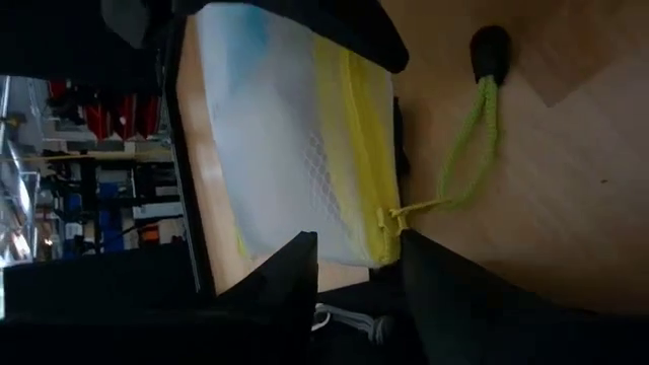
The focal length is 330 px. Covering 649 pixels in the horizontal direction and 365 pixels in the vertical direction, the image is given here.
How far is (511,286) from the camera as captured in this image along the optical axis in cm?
6.7

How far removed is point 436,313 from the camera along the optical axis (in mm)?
77

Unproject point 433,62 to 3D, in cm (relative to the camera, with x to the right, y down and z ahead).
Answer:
(3.6, -4.2, 11.2)

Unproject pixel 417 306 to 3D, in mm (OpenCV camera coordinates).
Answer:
(25, 33, 90)

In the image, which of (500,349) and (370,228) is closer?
(500,349)

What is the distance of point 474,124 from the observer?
0.102 meters

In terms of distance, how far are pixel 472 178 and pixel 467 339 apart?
5.5 cm

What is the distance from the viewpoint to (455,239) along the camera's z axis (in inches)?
4.41

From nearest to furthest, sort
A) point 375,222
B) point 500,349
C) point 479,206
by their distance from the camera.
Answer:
1. point 500,349
2. point 479,206
3. point 375,222

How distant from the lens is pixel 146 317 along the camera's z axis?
0.035 m

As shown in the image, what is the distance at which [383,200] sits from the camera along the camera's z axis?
12.8cm

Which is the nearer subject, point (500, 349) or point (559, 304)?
point (500, 349)

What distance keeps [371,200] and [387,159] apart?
0.056ft

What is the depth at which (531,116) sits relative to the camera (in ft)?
0.290

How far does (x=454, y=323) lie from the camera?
69mm

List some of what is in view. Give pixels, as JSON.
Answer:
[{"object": "mesh pouch", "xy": [295, 152]}]

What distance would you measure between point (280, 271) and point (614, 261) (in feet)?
0.259
